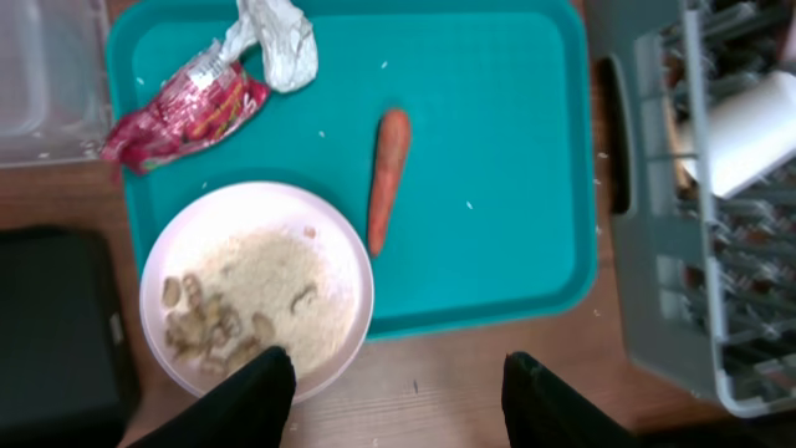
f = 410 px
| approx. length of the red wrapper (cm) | 11.8 |
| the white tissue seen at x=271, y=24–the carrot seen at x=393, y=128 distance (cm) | 12.0 |
